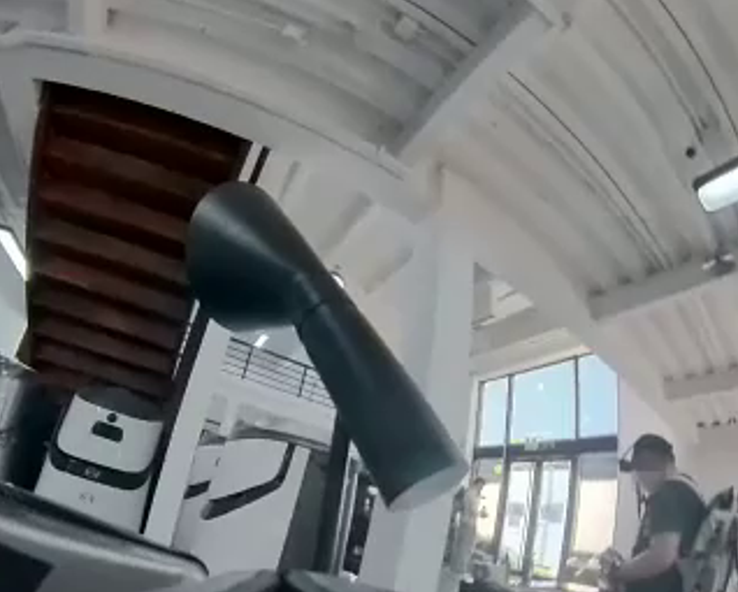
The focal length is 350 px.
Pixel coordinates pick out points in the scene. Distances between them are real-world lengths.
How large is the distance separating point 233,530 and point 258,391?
567.8 centimetres

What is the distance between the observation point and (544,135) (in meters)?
1.851

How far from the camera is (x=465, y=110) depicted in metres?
1.614

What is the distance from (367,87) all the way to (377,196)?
1.848 feet

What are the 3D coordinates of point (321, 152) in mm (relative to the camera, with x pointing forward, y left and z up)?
(1814, 218, 738)

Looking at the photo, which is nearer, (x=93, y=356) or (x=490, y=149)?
(x=490, y=149)

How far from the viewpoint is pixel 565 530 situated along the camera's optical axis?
5.286 meters

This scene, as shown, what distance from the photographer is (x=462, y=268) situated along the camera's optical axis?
1821mm

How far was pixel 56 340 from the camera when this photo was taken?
2163mm

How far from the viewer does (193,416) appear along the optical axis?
1.067m

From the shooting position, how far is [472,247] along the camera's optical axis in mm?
1954

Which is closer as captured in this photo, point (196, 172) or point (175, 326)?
point (196, 172)

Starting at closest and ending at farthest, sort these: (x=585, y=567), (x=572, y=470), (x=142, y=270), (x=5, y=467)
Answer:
(x=5, y=467) → (x=142, y=270) → (x=585, y=567) → (x=572, y=470)

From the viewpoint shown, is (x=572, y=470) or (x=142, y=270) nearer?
(x=142, y=270)

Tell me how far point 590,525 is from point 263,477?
646.4 centimetres

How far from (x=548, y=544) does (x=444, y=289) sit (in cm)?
654.8

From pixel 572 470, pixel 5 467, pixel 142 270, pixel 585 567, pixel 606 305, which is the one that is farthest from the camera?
pixel 572 470

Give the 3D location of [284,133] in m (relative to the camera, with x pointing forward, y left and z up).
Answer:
(1.733, 0.386, 0.823)

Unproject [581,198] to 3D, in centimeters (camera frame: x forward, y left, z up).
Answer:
(209.8, -126.5, 62.2)

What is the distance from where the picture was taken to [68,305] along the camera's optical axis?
2064 millimetres

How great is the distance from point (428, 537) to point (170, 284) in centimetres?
221.0

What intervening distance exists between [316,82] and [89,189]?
152.5cm

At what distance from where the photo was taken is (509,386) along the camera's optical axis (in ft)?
26.805
